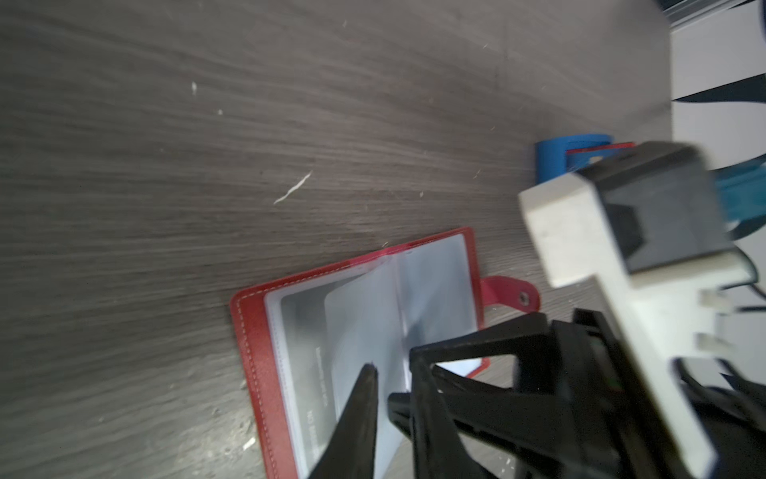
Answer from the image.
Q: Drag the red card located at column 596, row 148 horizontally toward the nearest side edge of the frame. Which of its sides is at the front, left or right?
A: right
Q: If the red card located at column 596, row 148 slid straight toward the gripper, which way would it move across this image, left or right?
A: left
